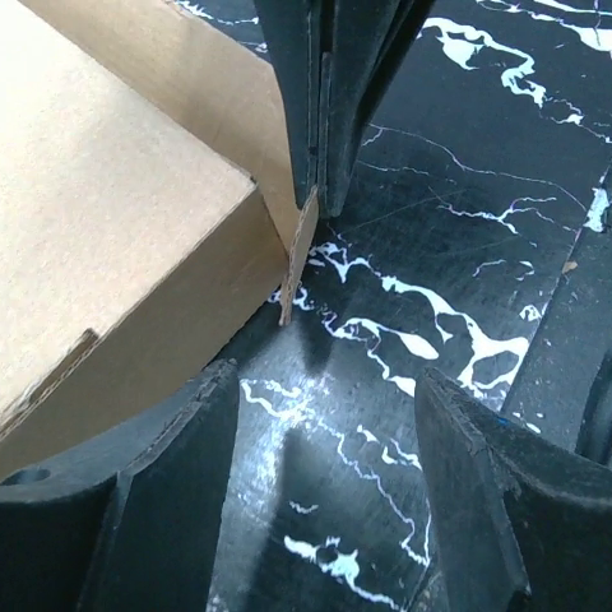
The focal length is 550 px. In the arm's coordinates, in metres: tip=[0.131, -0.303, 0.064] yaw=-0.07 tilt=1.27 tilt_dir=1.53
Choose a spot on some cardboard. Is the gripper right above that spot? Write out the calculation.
Cardboard: pixel (26, 216)
Spot straight below the gripper: (338, 414)
Offset right in the picture ≈ -0.090 m
Offset up in the picture ≈ 0.048 m
Picture right, in the arm's axes = (cos(yaw), sin(yaw)) = (cos(-0.07), sin(-0.07)) = (0.998, -0.070)
Picture up, in the arm's axes = (-sin(yaw), cos(yaw)) = (0.070, 0.998)
Move = offset right × picture right + offset up × picture up = -0.090 × (0.998, -0.070) + 0.048 × (0.070, 0.998) = (-0.086, 0.054) m
Target = tip + move = (0.131, -0.303) + (-0.086, 0.054) = (0.045, -0.249) m
Length of the move = √((-0.086)² + 0.054²) = 0.102 m
Lined up (within 0.02 m)? 0.102 ≥ 0.02, so no
